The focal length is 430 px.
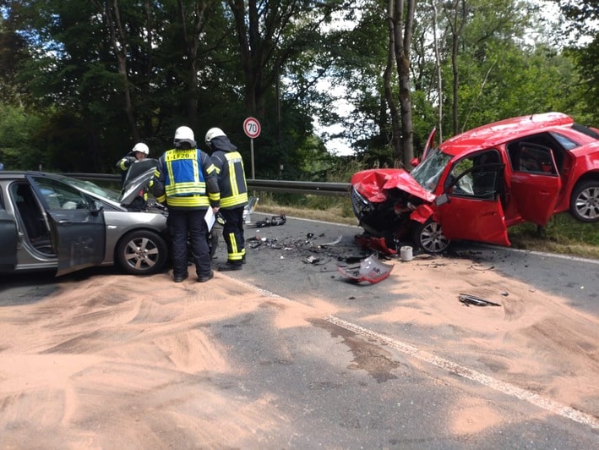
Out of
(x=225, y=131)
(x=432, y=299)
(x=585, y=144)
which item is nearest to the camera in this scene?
(x=432, y=299)

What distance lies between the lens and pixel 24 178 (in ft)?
17.4

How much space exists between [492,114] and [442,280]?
1826 centimetres

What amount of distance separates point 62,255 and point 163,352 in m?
2.27

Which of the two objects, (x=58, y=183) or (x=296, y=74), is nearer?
(x=58, y=183)

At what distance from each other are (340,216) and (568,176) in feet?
16.4

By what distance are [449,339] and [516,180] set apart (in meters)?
3.73

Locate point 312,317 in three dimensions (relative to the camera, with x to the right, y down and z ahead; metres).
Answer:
(0.12, 0.89, 4.16)

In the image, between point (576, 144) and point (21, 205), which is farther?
point (576, 144)

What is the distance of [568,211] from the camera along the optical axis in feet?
21.9

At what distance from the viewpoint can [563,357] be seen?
3305mm

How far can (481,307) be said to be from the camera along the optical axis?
4361 mm

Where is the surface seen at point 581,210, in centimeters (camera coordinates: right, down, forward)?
(423, -22, 652)

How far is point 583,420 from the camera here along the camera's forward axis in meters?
2.53

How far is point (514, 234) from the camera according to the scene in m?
7.34

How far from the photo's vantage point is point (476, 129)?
7.30 meters

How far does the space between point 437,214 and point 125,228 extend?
171 inches

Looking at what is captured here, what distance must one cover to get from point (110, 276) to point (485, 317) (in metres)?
4.45

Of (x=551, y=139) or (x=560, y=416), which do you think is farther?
(x=551, y=139)

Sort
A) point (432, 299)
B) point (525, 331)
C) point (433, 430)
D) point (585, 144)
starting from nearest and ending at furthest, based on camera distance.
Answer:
point (433, 430)
point (525, 331)
point (432, 299)
point (585, 144)

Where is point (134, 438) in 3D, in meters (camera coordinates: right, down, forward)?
(-0.91, 1.18, 2.41)

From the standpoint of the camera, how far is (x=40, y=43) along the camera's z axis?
20.8 m

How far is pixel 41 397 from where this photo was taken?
282 cm
